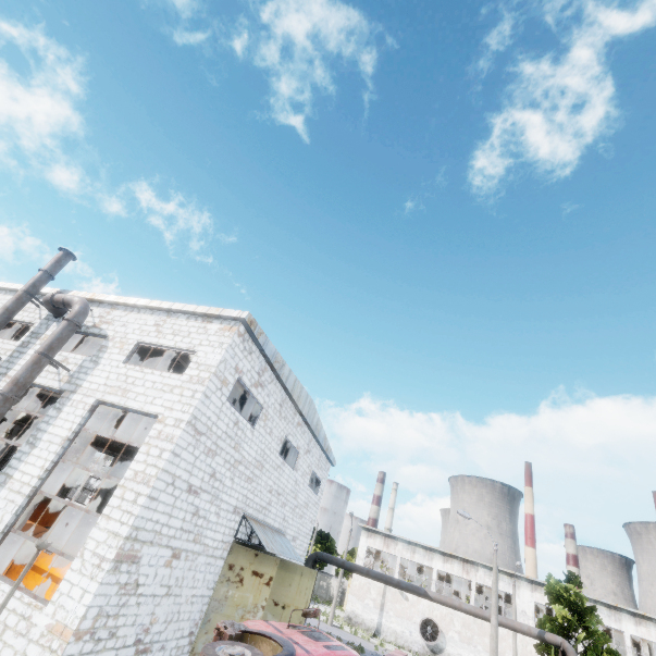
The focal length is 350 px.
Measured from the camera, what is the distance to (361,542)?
43.4 meters

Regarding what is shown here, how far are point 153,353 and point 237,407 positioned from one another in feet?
20.1

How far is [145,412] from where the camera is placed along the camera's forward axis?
11753 millimetres

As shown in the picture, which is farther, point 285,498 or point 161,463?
point 285,498

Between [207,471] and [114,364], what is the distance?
211 inches

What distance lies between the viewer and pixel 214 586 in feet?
45.3

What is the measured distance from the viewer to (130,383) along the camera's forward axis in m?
12.5

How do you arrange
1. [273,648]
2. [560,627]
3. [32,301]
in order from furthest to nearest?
[560,627] → [32,301] → [273,648]

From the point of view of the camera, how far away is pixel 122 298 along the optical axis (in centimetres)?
1514

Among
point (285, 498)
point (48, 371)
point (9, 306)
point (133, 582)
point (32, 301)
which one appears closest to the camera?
point (133, 582)

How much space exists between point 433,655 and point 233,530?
36.4m

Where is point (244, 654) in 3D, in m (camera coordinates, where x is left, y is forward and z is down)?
(1.71, 7.11, 6.61)

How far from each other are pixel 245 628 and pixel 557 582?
87.9 feet

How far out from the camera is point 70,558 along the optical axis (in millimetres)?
9386

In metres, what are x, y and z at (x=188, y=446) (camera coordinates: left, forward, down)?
(4.55, 11.32, 3.88)

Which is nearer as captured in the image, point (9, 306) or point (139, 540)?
point (139, 540)

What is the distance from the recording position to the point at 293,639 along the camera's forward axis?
8.17 m

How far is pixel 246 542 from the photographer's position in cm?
1454

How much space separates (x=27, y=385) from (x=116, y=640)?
27.9 feet

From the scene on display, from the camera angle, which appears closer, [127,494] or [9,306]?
[127,494]

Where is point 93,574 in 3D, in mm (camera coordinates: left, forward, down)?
(6012, 8905, 6322)

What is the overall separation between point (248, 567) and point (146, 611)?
5333 millimetres

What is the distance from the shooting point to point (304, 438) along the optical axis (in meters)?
21.3
